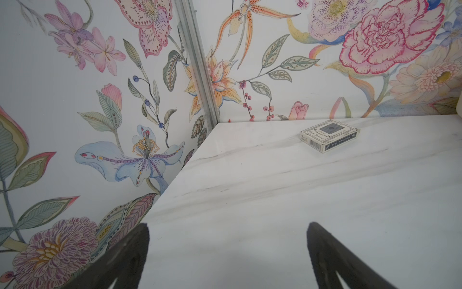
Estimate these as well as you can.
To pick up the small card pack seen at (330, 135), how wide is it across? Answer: 9.6 centimetres
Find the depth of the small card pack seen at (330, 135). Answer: 32.9 centimetres
